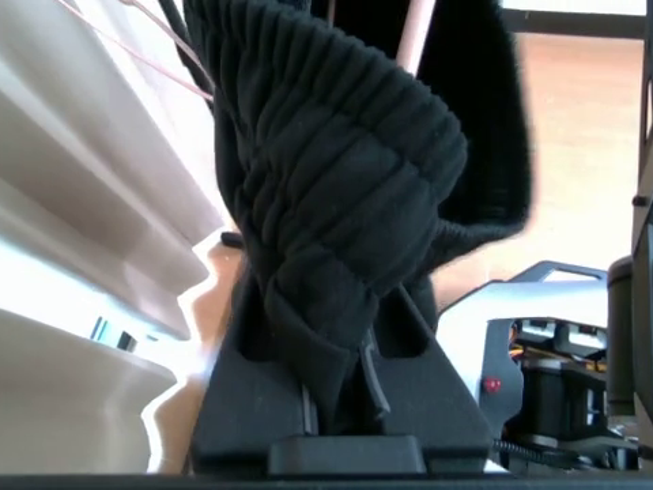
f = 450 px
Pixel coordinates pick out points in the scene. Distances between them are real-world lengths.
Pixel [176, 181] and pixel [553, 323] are 0.883 meters apart.
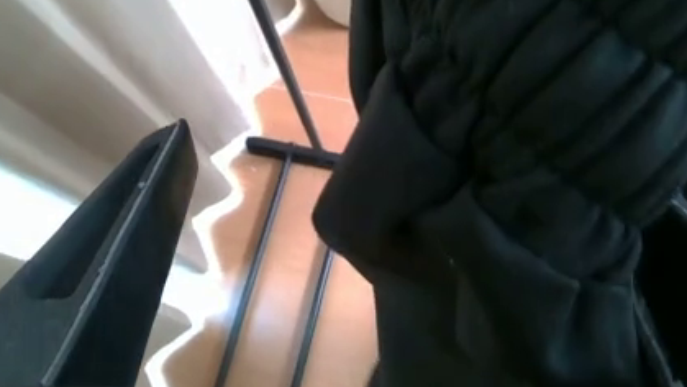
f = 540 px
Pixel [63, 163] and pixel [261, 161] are 0.616 meters apart.
